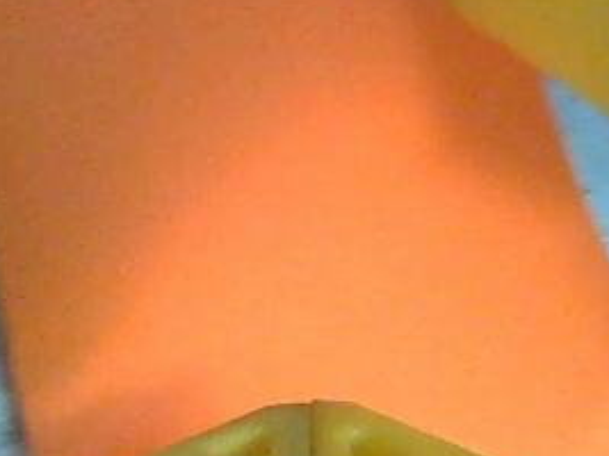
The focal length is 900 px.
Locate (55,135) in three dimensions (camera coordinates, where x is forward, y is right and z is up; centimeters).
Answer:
(8.9, -2.5, 0.9)

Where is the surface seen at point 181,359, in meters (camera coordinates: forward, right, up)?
(0.118, -0.016, -0.017)

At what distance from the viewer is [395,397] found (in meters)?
0.169

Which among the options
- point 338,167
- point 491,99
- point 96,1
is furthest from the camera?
point 491,99

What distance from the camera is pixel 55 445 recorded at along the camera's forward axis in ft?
0.351

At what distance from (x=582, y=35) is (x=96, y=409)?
74 mm

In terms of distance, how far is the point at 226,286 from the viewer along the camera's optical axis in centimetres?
11.9

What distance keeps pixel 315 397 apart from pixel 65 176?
0.228 feet

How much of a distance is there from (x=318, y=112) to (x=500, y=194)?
0.206 feet

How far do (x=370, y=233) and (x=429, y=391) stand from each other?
51 millimetres

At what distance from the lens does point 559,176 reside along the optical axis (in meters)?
0.189

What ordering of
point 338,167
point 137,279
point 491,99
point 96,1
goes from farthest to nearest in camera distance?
1. point 491,99
2. point 338,167
3. point 137,279
4. point 96,1

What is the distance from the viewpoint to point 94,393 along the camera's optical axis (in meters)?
0.109

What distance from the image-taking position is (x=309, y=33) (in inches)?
4.41

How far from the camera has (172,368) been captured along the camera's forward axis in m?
0.118

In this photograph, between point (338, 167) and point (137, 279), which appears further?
point (338, 167)

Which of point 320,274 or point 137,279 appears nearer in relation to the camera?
point 137,279

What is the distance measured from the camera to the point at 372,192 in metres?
0.138

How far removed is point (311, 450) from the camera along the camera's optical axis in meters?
0.082

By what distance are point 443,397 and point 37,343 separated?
0.107m

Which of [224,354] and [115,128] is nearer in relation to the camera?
[115,128]

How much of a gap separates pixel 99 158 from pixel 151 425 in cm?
4.1

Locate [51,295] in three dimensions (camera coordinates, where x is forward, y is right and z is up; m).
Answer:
(0.097, -0.027, -0.007)
